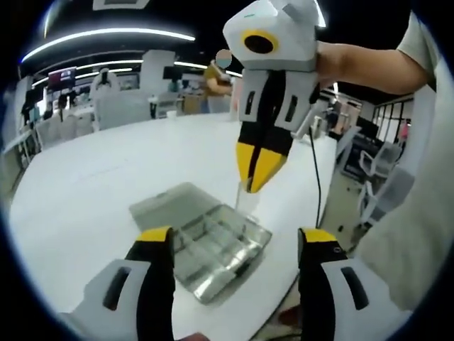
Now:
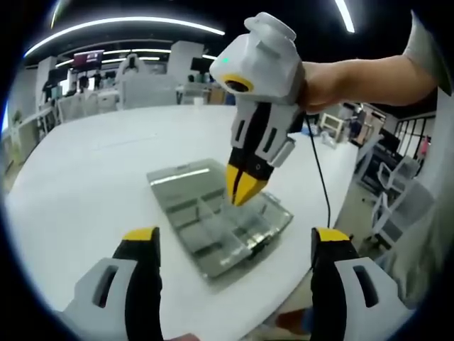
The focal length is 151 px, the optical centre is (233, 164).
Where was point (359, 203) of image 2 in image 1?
[344, 193]
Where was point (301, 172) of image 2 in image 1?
[280, 180]
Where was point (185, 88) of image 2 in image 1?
[159, 98]
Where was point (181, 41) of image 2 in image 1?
[153, 50]
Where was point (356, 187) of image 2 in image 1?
[340, 177]
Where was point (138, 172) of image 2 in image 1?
[121, 205]
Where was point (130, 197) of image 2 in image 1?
[118, 231]
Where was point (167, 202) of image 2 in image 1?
hidden
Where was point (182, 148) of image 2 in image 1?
[160, 171]
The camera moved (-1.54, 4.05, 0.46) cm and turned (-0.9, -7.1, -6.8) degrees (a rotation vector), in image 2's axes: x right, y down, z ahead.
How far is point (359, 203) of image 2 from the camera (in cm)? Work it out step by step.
In image 1: (344, 193)
Lens distortion: too large to triangulate
Depth ≈ 164.8 cm
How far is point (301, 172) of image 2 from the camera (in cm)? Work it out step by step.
In image 1: (280, 180)
Lens distortion: too large to triangulate
Depth ≈ 45.8 cm
